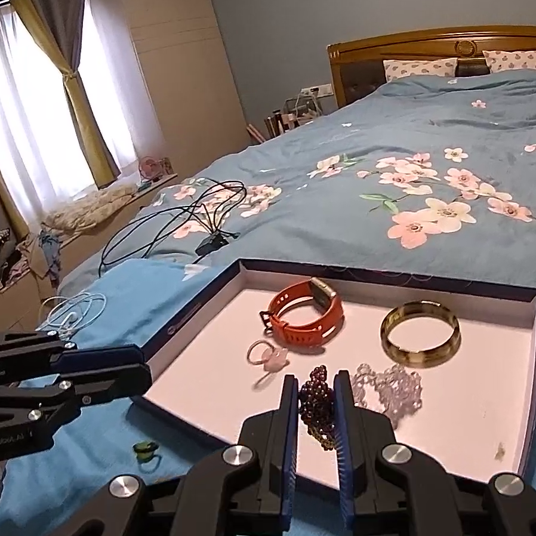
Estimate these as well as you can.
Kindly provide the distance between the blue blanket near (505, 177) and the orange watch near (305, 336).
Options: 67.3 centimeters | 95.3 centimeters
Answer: 67.3 centimeters
